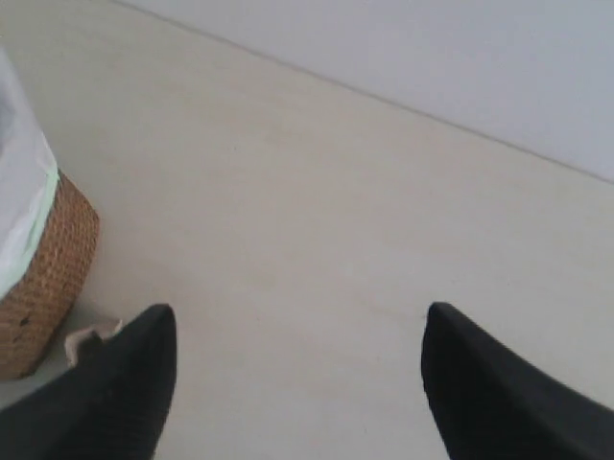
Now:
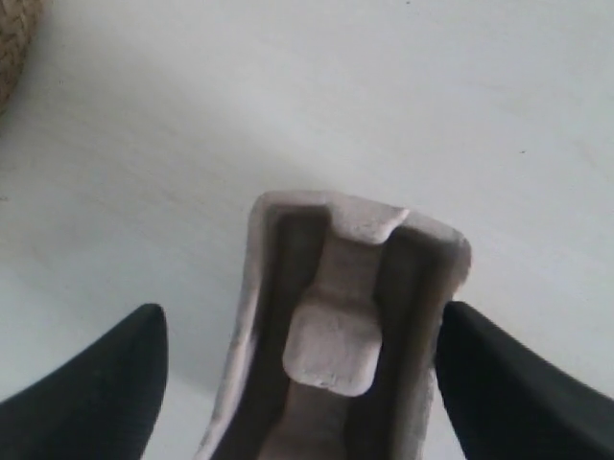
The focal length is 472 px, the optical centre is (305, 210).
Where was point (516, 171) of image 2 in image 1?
[297, 287]
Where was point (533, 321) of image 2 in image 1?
[311, 343]
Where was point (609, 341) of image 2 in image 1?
[339, 345]
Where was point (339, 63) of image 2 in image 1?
[225, 255]
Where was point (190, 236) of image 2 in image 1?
hidden
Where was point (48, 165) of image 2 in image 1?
[101, 314]
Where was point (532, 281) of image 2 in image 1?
[309, 327]
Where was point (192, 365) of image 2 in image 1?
[177, 391]
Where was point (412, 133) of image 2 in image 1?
[257, 278]
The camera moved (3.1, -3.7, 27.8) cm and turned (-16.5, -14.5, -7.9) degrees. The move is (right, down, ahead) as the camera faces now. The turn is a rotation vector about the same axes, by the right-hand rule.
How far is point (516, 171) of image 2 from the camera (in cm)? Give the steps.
Match in image 1: (297, 287)
Lens distortion: small
Without the rotation = (297, 287) rotated by (16.5, 14.5, 7.9) degrees = (417, 157)
Parallax in x = 417 − 516 = -99 px
Pixels from centre = 417 − 305 = 112 px
Depth = (focal length × move right − pixels from centre × move ahead) / parallax = (472 × 3.1 − 112 × 27.8) / (-99) = (1463.2 − 3113.6) / (-99) = -1650.4 / (-99) = 16.7 cm
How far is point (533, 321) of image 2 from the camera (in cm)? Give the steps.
Match in image 1: (311, 343)
Lens distortion: small
Without the rotation = (311, 343) rotated by (16.5, 14.5, 7.9) degrees = (422, 213)
Parallax in x = 422 − 533 = -111 px
Pixels from centre = 422 − 305 = 117 px
Depth = (focal length × move right − pixels from centre × move ahead) / parallax = (472 × 3.1 − 117 × 27.8) / (-111) = (1463.2 − 3252.6) / (-111) = -1789.4 / (-111) = 16.1 cm
